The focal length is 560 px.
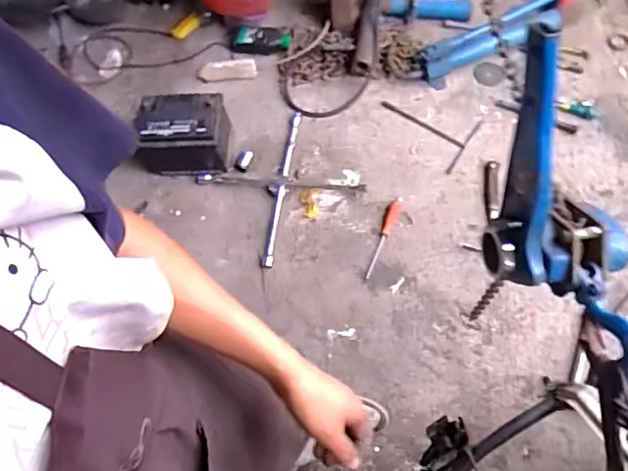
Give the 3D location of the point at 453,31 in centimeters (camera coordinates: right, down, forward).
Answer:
(51.0, -74.3, 206.1)

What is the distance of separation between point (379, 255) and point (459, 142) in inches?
19.35

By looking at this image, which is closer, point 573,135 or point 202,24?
point 573,135

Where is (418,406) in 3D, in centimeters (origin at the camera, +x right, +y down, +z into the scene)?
(27.1, 44.5, 146.2)

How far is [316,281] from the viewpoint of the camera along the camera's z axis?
1.62 meters

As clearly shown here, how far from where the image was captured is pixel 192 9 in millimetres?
2077

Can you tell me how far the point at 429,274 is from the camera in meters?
1.63

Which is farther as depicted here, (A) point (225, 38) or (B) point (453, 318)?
(A) point (225, 38)

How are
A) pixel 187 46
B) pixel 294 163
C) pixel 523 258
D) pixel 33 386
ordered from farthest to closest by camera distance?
pixel 187 46 → pixel 294 163 → pixel 523 258 → pixel 33 386

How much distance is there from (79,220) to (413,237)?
146.7 centimetres

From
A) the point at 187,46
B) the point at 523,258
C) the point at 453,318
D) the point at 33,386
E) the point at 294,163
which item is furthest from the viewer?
the point at 187,46

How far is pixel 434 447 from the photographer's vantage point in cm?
86.5

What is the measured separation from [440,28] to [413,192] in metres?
0.73

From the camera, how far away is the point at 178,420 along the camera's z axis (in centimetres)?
49.4

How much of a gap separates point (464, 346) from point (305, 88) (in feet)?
3.32

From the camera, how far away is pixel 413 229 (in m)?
1.71

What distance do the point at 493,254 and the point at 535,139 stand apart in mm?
167

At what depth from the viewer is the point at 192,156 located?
65.81 inches

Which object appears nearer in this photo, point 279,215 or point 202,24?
point 279,215

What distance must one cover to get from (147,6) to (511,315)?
1.60 metres

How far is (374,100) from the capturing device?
1935mm

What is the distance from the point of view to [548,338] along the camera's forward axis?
153.6cm

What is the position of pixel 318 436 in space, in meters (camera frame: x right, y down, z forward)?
(0.004, 0.195, 0.545)
